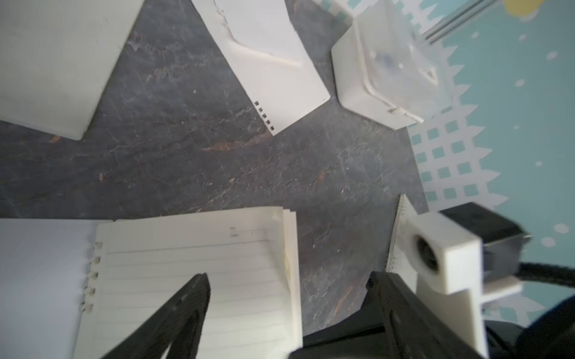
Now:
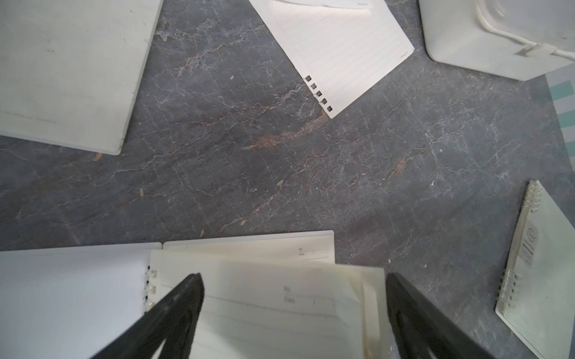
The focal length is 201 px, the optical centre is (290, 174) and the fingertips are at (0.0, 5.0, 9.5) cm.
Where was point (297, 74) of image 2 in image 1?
[248, 99]
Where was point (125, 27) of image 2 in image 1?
[99, 31]
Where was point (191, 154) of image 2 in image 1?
[154, 148]
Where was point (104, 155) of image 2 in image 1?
[62, 138]
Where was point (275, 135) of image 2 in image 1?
[229, 142]
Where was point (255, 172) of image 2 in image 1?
[211, 170]
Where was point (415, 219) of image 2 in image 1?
[331, 215]
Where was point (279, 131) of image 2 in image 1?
[232, 139]
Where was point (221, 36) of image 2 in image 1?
[187, 57]
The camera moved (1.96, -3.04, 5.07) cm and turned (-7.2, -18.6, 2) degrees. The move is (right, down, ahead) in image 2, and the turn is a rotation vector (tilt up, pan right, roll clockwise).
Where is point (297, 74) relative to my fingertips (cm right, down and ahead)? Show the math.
Match in image 1: (248, 99)
Lens distortion: small
Without the rotation = (248, 99) rotated by (7.2, 18.6, -2) degrees = (310, 71)
Shift in x = 310 − 297 = 13 px
Pixels from centre = 310 − 290 = 20 px
Depth = (focal length × move right − pixels from centre × move ahead) / shift = (201 × 1.96 − 20 × 5.07) / 13 = (393.96 − 101.4) / 13 = 292.56 / 13 = 22.5 cm
Right of the camera ≈ 0.9 cm
Down from the camera ≈ -10.4 cm
From the fingertips = (right, down, depth) − fingertips = (0.9, -10.4, 22.5) − (0.0, 5.0, 9.5) = (0.9, -15.4, 13.0) cm
Is that point where the fingertips would close? no
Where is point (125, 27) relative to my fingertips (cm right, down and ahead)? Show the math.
Match in image 1: (99, 31)
Lens distortion: small
Without the rotation = (99, 31) rotated by (7.2, 18.6, -2) degrees = (182, 32)
Shift in x = 182 − 125 = 57 px
Pixels from centre = 182 − 290 = -108 px
Depth = (focal length × move right − pixels from centre × move ahead) / shift = (201 × 1.96 − (-108) × 5.07) / 57 = (393.96 − (-547.56)) / 57 = 941.52 / 57 = 16.5 cm
Right of the camera ≈ -13.6 cm
Down from the camera ≈ -11.4 cm
From the fingertips = (right, down, depth) − fingertips = (-13.6, -11.4, 16.5) − (0.0, 5.0, 9.5) = (-13.6, -16.4, 7.0) cm
Is that point where the fingertips would close? no
